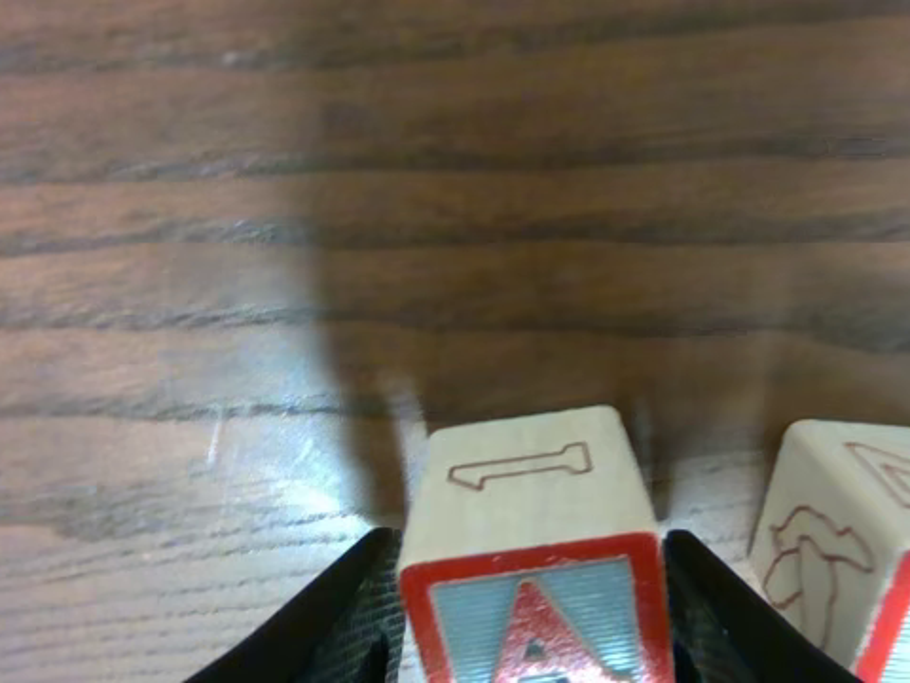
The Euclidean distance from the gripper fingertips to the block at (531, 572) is 0.03 m.
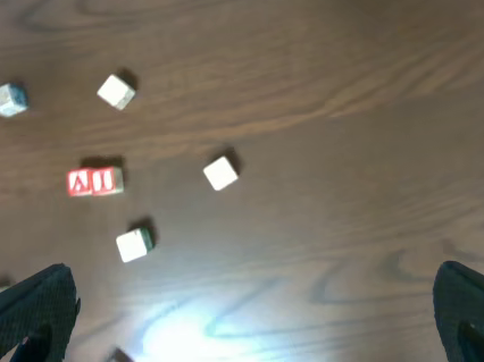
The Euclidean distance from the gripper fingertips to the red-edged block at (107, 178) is 0.41 m.
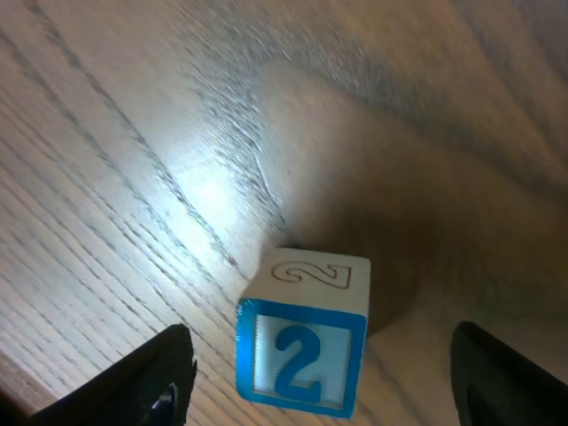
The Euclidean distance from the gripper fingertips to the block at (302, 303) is 0.02 m.
